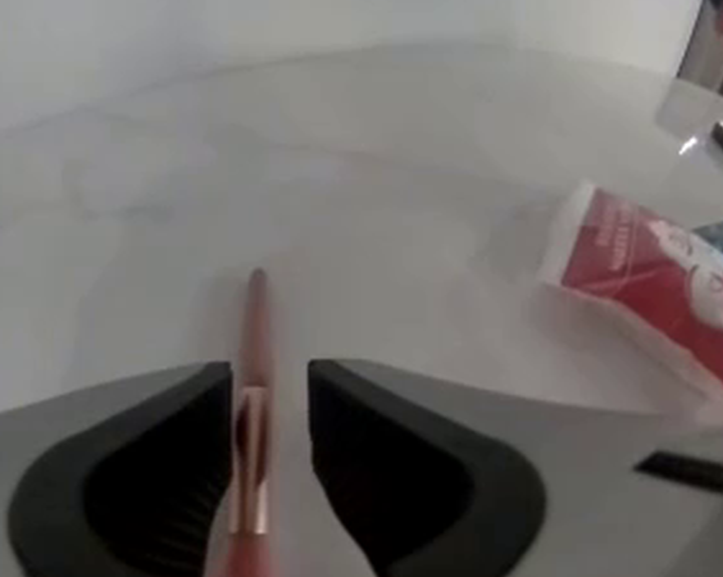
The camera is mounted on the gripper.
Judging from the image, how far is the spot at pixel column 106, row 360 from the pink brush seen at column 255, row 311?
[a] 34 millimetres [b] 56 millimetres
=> b
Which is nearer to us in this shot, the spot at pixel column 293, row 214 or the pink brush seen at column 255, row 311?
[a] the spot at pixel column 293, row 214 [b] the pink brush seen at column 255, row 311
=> b
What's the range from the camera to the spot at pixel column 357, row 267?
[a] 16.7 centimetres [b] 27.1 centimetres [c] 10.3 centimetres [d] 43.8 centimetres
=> a
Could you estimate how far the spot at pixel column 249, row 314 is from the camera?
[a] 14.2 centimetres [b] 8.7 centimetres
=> a
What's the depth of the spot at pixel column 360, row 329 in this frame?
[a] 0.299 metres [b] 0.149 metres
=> b
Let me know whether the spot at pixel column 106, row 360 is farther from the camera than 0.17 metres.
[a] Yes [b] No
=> b
